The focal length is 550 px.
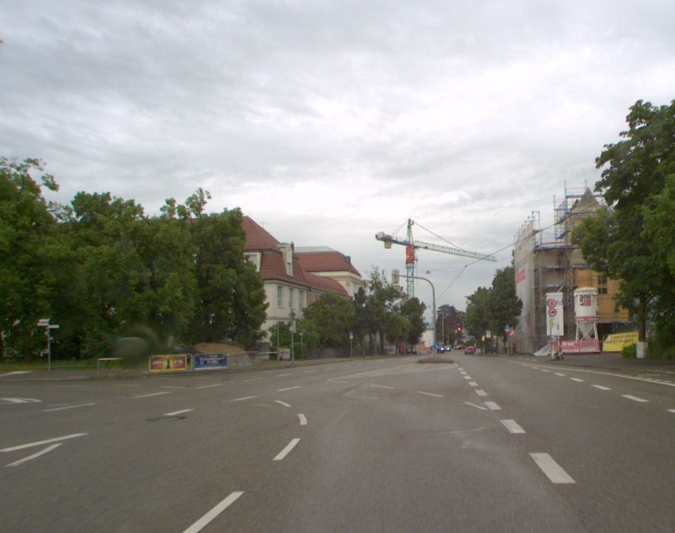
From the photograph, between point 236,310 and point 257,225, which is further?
point 257,225

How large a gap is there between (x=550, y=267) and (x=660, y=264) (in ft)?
107

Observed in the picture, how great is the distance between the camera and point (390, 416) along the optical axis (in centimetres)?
1030

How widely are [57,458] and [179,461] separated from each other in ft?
6.06

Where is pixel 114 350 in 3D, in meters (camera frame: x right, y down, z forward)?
(-13.08, 5.22, 35.60)

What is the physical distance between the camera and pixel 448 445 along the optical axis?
7.26 meters

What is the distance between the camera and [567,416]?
9.31 m

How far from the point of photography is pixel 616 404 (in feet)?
35.5

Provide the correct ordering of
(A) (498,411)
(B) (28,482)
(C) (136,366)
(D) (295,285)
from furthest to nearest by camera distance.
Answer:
1. (D) (295,285)
2. (C) (136,366)
3. (A) (498,411)
4. (B) (28,482)

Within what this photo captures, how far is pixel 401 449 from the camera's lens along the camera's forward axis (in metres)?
7.12

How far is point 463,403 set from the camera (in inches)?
473

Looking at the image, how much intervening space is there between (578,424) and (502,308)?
50323 millimetres

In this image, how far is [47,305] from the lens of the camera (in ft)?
121

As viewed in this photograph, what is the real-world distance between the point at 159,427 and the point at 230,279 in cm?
3335

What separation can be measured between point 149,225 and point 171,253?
284 centimetres

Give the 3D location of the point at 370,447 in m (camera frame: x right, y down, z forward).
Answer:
(0.48, 2.47, 7.35)

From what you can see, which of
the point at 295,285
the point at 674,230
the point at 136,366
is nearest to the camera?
the point at 674,230

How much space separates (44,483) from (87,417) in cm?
601

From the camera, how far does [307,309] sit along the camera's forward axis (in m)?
64.9

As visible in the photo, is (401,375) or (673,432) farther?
(401,375)

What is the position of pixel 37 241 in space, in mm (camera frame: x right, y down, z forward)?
(-18103, -1233, 38352)

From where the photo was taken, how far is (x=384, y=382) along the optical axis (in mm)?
18359
